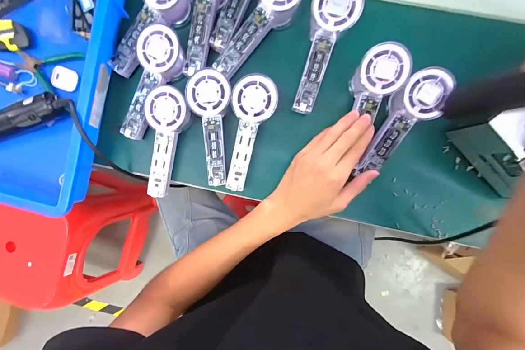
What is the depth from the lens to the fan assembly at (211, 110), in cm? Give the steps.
Edge pixels: (216, 70), (209, 185)
True span across the view ~ 15.9 cm
Apparent span = sqrt((216 - 209)**2 + (185 - 70)**2) = 115 px
Focal length ~ 280 px
Distance from the camera = focal length * true span / apparent span = 280 * 15.9 / 115 = 38.7 cm
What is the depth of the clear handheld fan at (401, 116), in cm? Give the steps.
Edge pixels: (450, 73), (353, 175)
True span across the view ~ 17.8 cm
Apparent span = sqrt((450 - 353)**2 + (175 - 73)**2) = 141 px
Distance from the camera = focal length * true span / apparent span = 280 * 17.8 / 141 = 35.3 cm
